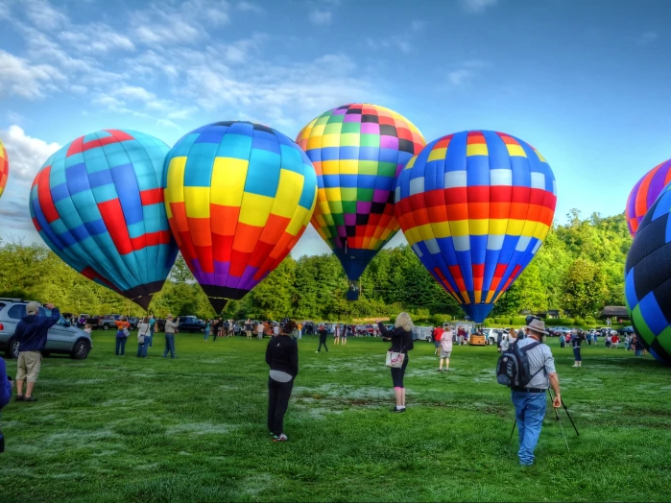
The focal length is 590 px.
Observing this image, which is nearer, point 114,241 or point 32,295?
point 114,241

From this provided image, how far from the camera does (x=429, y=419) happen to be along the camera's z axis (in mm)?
8841

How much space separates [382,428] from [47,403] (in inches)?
222

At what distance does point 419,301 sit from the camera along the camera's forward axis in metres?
72.3

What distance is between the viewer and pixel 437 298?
71.2 meters

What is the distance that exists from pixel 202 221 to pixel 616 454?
670 inches

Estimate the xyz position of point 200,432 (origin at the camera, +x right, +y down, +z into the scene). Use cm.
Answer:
(-179, 240, 779)

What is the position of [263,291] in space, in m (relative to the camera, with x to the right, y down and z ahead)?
(-8.39, 4.63, 68.60)

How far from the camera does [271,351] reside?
7.68 meters

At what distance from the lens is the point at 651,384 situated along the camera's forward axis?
1353 cm

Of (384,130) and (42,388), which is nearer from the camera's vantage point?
(42,388)

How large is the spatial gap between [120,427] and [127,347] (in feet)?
60.1

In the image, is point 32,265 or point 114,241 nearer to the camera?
point 114,241

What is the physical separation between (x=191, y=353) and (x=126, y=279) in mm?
4044

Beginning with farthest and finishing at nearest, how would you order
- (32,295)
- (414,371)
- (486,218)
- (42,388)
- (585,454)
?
(32,295), (486,218), (414,371), (42,388), (585,454)

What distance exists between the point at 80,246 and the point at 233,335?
23523mm

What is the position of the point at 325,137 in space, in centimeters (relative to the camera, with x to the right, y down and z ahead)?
(-49, -580, 3006)

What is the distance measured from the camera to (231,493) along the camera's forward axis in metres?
5.33

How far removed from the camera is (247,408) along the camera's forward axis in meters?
9.63

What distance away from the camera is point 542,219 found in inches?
1001

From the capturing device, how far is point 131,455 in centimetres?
659

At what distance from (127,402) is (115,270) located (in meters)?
13.9

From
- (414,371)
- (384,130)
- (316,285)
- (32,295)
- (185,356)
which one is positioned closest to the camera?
(414,371)
